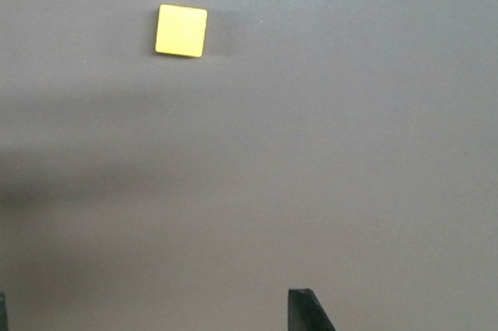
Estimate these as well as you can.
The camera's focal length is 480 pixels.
Work out how far left or right the small yellow cube near (x=181, y=31) is from the claw. Answer in a sentence.
Answer: The lateral shift required before the jaws line up with the small yellow cube near (x=181, y=31) is 1.7 centimetres right.
Along the direction of approach, how far does the small yellow cube near (x=181, y=31) lie ahead of the tips? Answer in a sentence.
Answer: To be level with the small yellow cube near (x=181, y=31), the gripper must still advance 37.1 centimetres.
Relative to the claw's center line in the wrist camera, how far up or down is the small yellow cube near (x=181, y=31)? Answer in a sentence.
Answer: To line the gripper up with the small yellow cube near (x=181, y=31) in its own frame, it must move 11.9 centimetres up.
